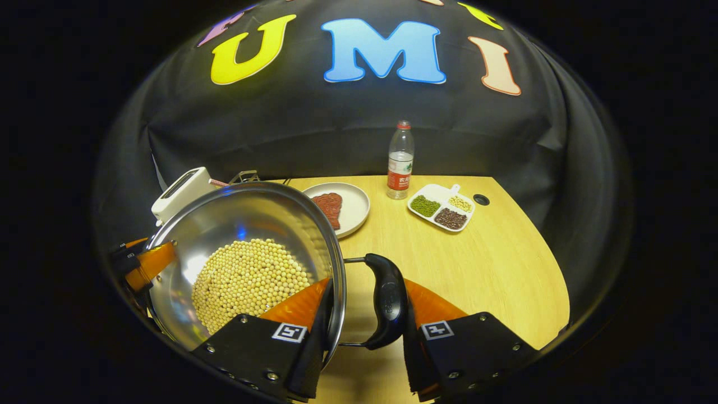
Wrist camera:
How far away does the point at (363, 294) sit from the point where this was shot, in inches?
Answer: Around 11.0 inches
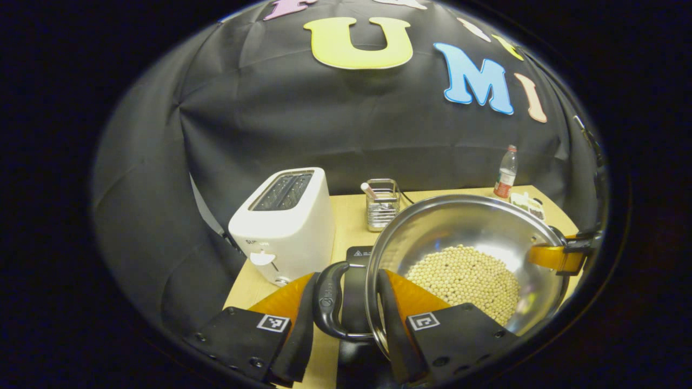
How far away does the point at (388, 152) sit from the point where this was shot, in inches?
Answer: Around 20.0 inches
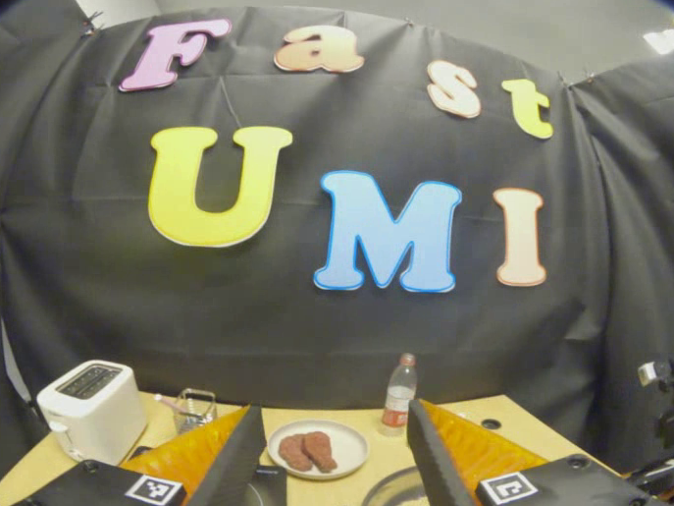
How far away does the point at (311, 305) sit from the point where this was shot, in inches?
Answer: Around 28.3 inches
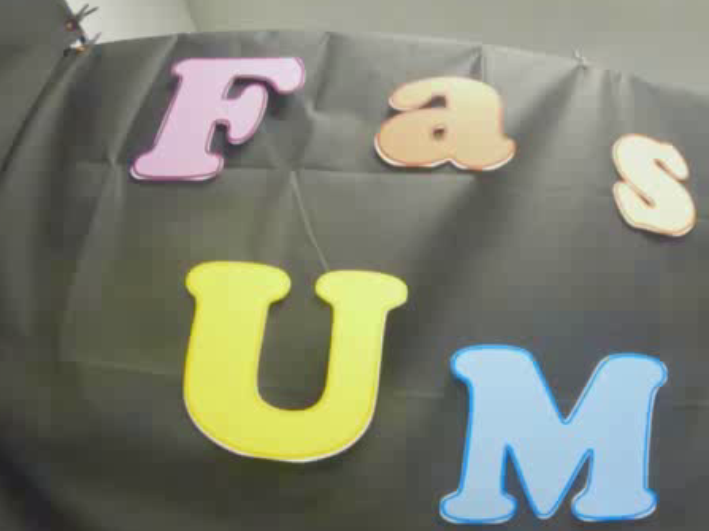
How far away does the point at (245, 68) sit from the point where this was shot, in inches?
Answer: Around 40.0 inches
